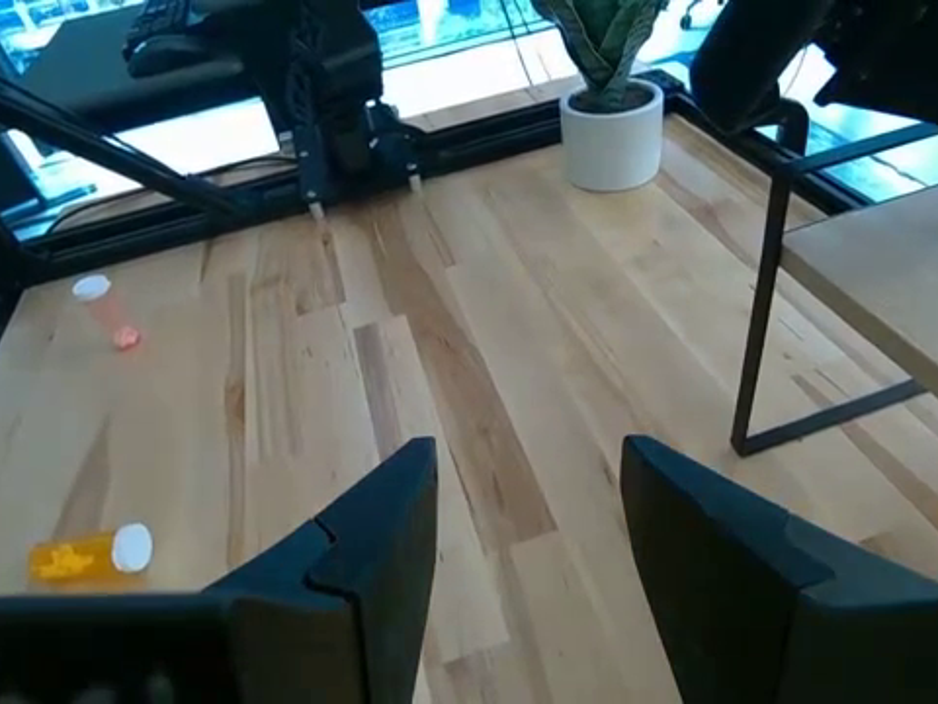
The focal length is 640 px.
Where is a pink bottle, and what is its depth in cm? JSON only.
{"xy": [90, 290], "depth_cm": 50.2}
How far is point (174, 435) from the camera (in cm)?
44.9
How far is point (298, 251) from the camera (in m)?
0.614
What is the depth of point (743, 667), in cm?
6.8
